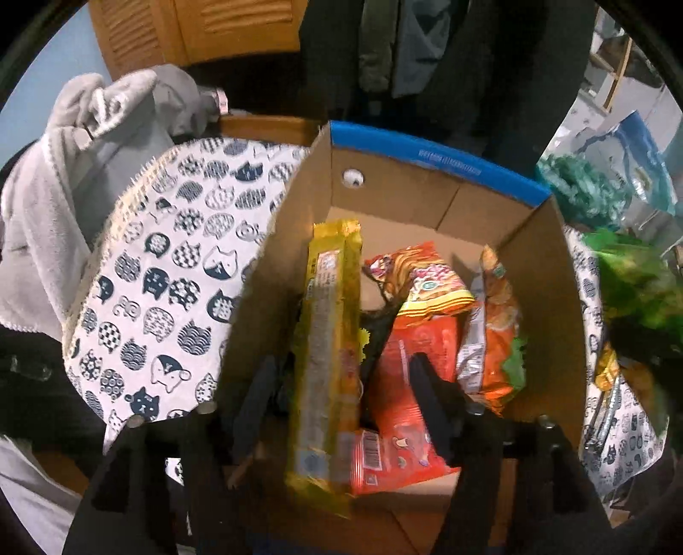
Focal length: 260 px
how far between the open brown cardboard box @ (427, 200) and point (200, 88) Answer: That's roughly 31 inches.
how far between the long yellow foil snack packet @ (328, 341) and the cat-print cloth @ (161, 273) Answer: That's roughly 9 inches.
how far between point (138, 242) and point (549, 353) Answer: That's roughly 18 inches.
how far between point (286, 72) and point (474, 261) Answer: That's roughly 26 inches.
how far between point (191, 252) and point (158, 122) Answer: That's roughly 10 inches.
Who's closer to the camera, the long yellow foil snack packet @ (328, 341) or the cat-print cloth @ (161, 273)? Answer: That would be the long yellow foil snack packet.
